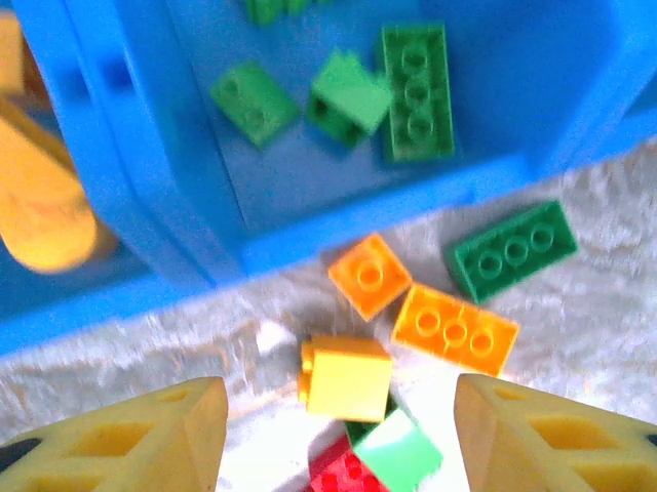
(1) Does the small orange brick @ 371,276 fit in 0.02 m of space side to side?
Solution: no
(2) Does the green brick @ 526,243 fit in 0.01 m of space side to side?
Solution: no
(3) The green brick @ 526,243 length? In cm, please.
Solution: It's 6.6 cm long.
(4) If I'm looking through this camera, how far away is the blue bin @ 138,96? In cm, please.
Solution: 10.0 cm or so.
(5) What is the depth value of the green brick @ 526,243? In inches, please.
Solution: 8.3 in from the camera.
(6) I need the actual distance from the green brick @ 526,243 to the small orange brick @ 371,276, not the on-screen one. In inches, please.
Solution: Around 3.3 in.
